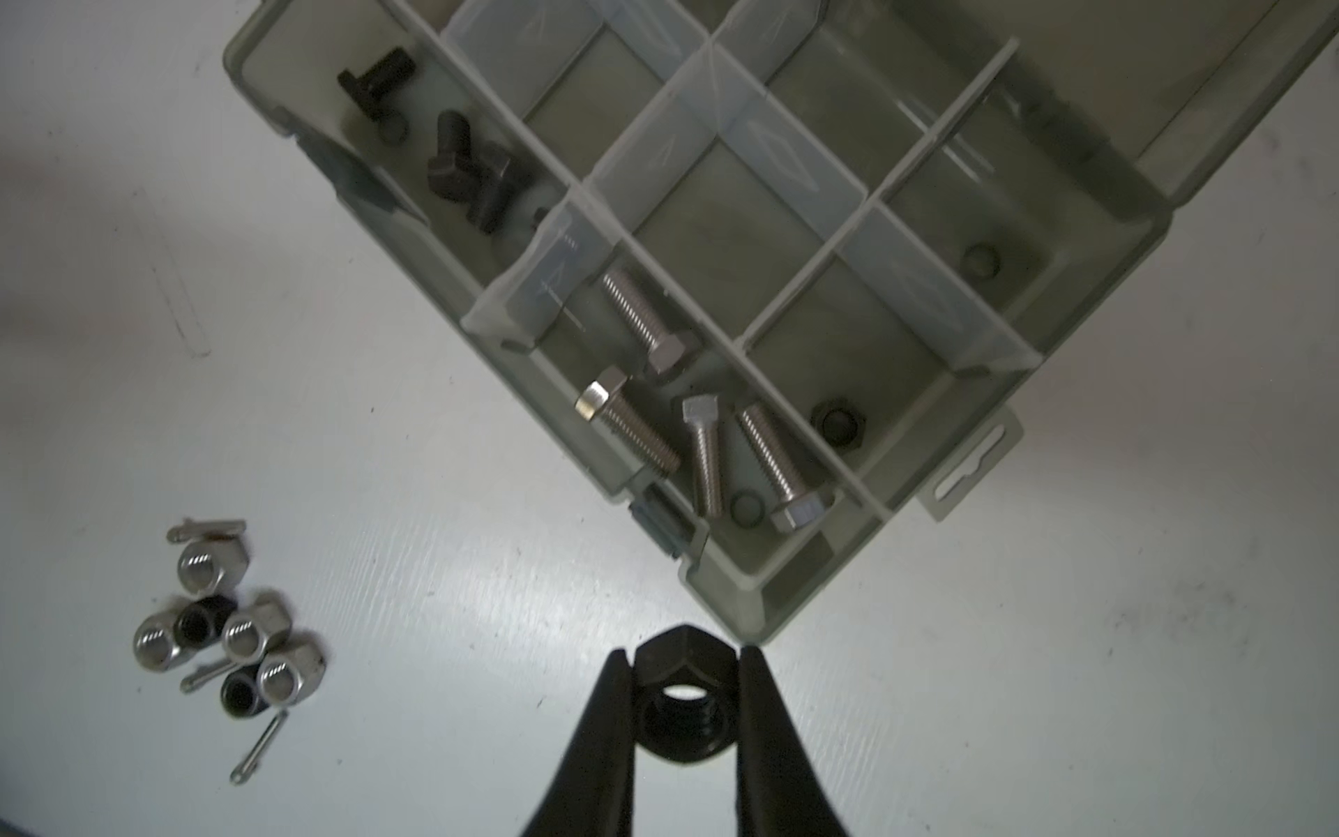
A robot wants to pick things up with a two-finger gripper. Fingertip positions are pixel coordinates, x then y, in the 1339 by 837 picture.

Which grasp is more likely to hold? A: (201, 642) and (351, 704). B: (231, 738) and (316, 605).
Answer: B

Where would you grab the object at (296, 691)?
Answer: [[260, 577], [303, 724]]

